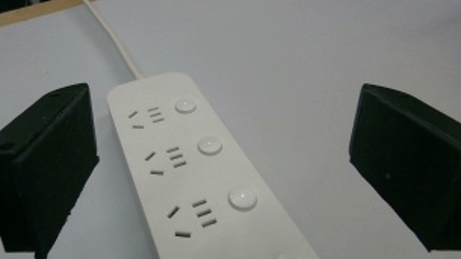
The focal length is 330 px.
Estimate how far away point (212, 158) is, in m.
0.20
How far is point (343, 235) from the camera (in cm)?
18.9
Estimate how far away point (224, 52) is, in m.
0.35
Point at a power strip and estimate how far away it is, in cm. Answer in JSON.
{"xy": [235, 252], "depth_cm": 15.3}
